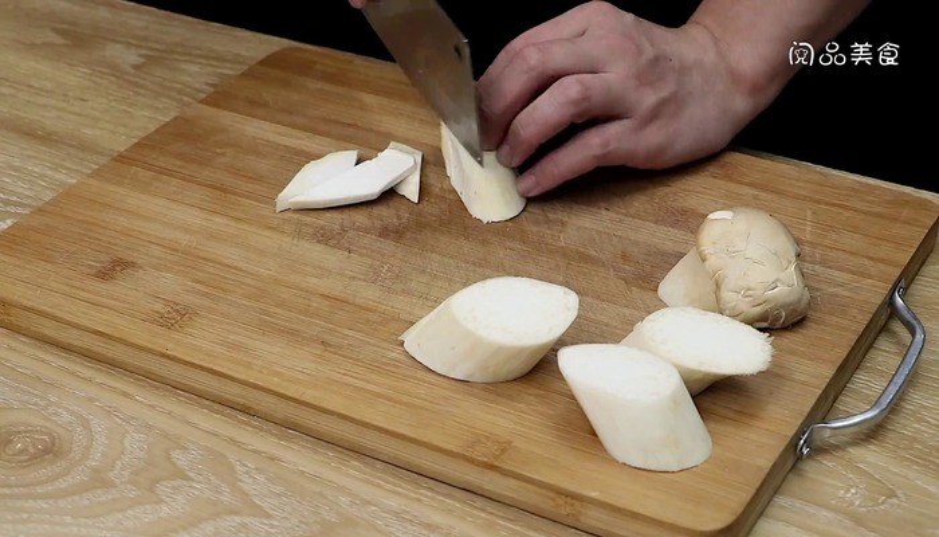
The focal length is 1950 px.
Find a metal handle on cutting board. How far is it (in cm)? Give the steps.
Location: (888, 391)
Edge pixels: (804, 458), (920, 321)
Size in the image = sqrt((920 - 804)**2 + (458 - 321)**2) = 180 px
Actual size ~ 8.0 cm
Distance from the camera = focal length * actual size / size in the image = 1950 * 8.0 / 180 = 86.7 cm
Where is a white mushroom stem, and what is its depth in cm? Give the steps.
Location: (492, 329)
Edge pixels: (409, 353), (578, 304)
Size in the image = sqrt((578 - 409)**2 + (353 - 304)**2) = 176 px
Actual size ~ 7.9 cm
Distance from the camera = focal length * actual size / size in the image = 1950 * 7.9 / 176 = 87.5 cm
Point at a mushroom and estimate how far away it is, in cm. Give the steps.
Location: (741, 270)
Edge pixels: (678, 262), (804, 279)
Size in the image = sqrt((804 - 678)**2 + (279 - 262)**2) = 127 px
Actual size ~ 5.9 cm
Distance from the camera = focal length * actual size / size in the image = 1950 * 5.9 / 127 = 90.6 cm
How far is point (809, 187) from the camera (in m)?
1.015
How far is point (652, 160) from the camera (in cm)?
102.6
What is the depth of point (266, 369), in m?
0.885
